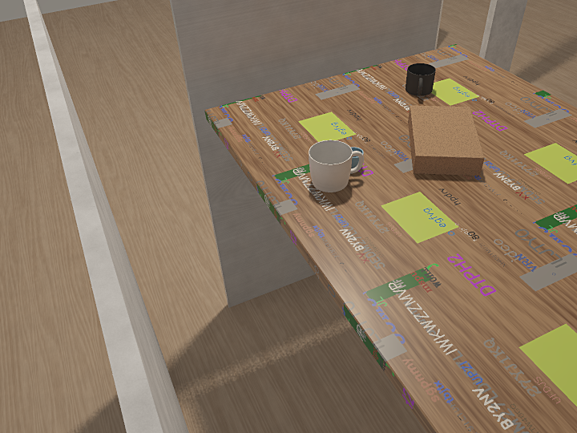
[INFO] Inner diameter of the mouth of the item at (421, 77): 7.0 centimetres
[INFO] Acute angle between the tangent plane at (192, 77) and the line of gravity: 0°
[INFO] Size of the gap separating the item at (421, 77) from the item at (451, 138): 10.1 centimetres
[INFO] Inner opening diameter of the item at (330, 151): 8.5 centimetres
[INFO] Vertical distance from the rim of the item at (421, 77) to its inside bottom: 5.0 centimetres
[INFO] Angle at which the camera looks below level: 41°
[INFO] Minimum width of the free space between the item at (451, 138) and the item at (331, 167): 10.7 centimetres
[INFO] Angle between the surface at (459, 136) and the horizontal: 0°
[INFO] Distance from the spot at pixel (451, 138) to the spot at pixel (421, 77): 27.7 centimetres
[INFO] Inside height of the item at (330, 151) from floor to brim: 7.2 centimetres
